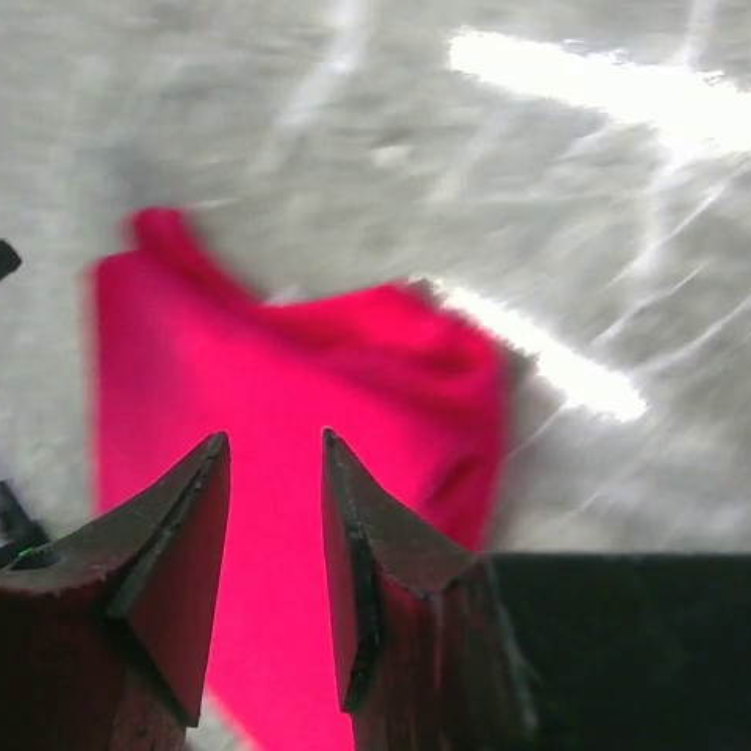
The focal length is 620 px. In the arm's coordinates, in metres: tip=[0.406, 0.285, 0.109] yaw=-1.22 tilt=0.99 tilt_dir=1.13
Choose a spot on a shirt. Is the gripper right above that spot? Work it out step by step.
Shirt: pixel (299, 407)
Where the gripper would land: (448, 394)
Gap right in the picture ≈ -0.065 m
Gap up in the picture ≈ -0.018 m
Picture right, in the arm's axes = (cos(yaw), sin(yaw)) = (cos(-1.22), sin(-1.22)) = (0.344, -0.939)
Picture up, in the arm's axes = (-sin(yaw), cos(yaw)) = (0.939, 0.344)
Move = gap right × picture right + gap up × picture up = -0.065 × (0.344, -0.939) + (-0.018) × (0.939, 0.344) = (-0.039, 0.055) m
Target = tip + move = (0.406, 0.285) + (-0.039, 0.055) = (0.367, 0.340) m
Length of the move = √((-0.039)² + 0.055²) = 0.067 m
Lined up (within 0.02 m)? 0.067 ≥ 0.02, so no
